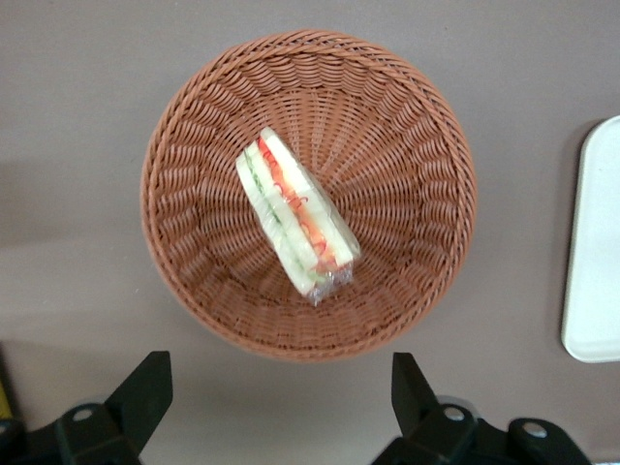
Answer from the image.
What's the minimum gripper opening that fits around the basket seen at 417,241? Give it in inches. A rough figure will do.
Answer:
About 11 inches.
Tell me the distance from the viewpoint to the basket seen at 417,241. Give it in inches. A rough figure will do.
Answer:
About 15 inches.
